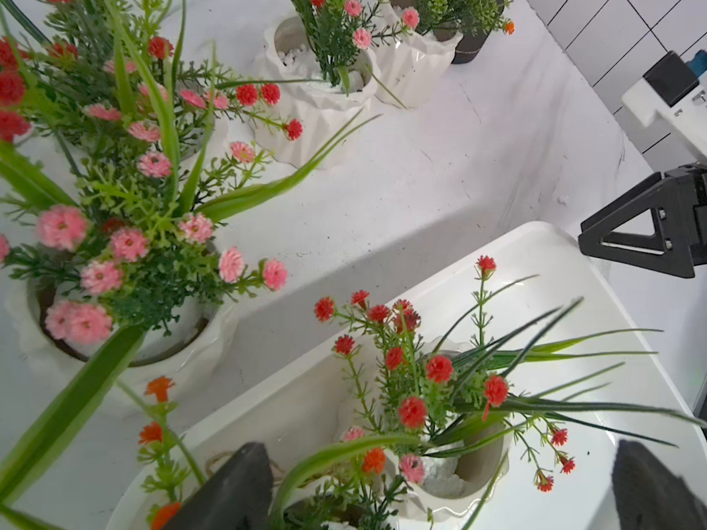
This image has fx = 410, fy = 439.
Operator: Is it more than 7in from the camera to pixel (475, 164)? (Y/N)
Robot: Y
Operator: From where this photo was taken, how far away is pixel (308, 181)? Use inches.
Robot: About 13.7in
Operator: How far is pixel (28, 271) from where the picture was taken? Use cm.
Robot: About 15.6cm
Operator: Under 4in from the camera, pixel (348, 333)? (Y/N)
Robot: N
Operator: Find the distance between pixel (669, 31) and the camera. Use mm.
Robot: About 505mm
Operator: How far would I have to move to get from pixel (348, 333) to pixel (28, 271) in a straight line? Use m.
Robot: About 0.110m
